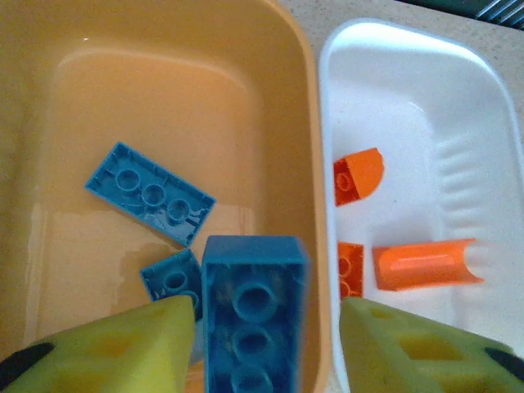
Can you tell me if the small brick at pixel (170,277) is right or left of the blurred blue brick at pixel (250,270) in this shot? Left
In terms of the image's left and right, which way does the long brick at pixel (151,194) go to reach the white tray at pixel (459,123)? Right
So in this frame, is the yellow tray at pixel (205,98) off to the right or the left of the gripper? Left
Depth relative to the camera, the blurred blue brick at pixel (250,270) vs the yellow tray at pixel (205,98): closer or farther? Closer
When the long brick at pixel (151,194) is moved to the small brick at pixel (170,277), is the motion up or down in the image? Down
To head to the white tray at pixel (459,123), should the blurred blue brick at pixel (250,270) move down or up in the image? Up
